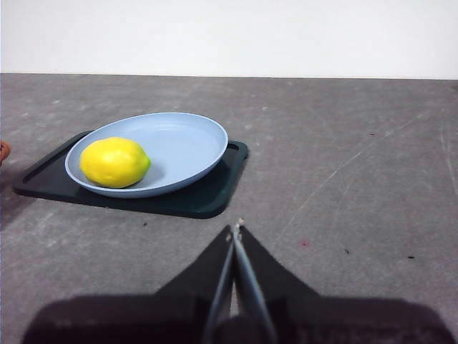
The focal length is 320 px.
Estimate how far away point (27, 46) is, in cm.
80.8
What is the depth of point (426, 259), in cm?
27.5
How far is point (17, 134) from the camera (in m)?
0.523
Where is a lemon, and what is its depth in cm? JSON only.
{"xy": [114, 162], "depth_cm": 34.0}
